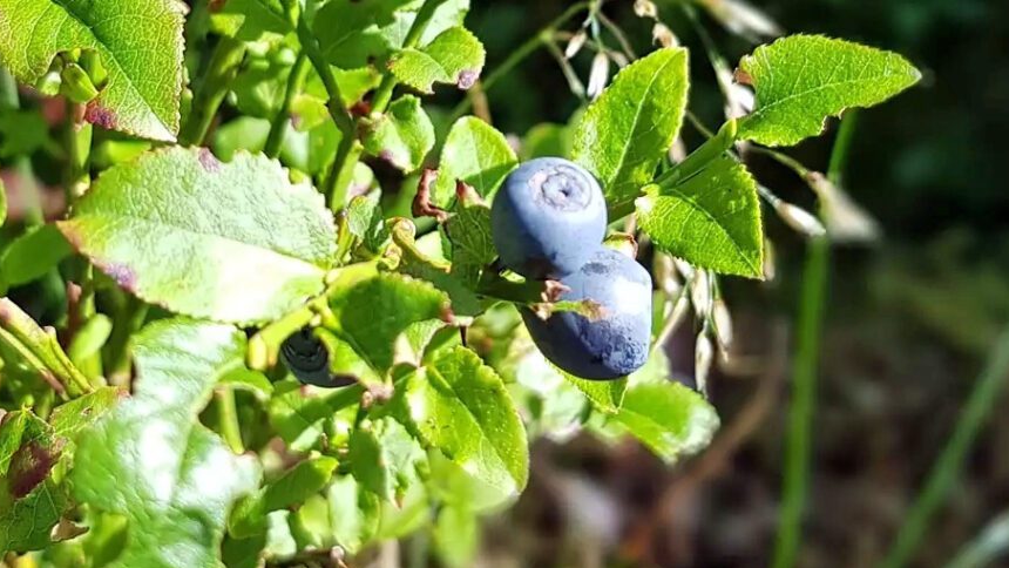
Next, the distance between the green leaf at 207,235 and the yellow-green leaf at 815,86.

about 4.4 cm

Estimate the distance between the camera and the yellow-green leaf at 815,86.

about 15.5 cm

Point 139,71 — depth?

about 14.5 cm

